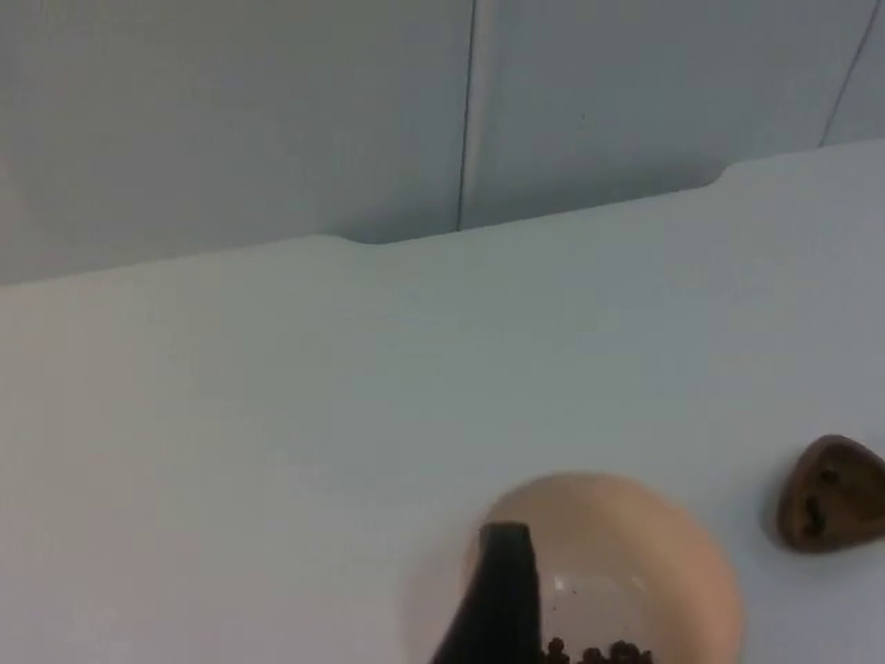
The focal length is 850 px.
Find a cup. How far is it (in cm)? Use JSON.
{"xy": [830, 493], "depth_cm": 56.8}
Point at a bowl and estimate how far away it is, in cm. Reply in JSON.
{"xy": [622, 541], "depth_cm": 49.6}
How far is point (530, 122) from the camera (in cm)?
72.6
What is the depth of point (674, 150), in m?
0.82
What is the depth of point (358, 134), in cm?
67.4
